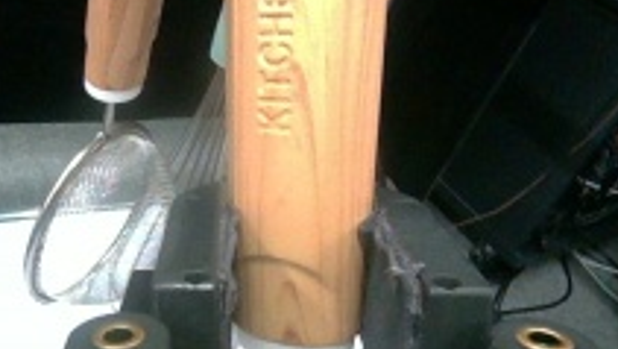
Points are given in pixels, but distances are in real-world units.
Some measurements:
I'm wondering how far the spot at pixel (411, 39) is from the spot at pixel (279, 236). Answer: 1.46 metres
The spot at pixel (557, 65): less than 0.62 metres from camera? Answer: No
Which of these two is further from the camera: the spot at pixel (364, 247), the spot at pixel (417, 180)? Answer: The spot at pixel (417, 180)
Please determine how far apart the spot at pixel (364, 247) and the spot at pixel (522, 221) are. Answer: 1.59 metres
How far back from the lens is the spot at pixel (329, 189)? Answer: 0.09 metres
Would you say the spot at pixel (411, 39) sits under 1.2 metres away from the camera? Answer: No
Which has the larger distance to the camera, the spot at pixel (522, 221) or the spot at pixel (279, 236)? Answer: The spot at pixel (522, 221)
